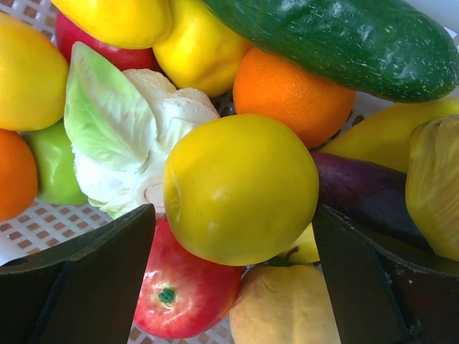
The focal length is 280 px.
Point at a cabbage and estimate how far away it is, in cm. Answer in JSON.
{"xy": [122, 129], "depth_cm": 15.1}
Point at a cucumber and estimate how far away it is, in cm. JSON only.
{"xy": [337, 39], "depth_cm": 10.9}
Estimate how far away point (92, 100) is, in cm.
14.7
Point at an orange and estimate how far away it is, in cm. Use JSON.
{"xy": [290, 97], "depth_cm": 14.9}
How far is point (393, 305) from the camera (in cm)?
7.3
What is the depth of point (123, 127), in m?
0.151
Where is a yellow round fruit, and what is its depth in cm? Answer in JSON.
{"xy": [240, 188], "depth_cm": 11.4}
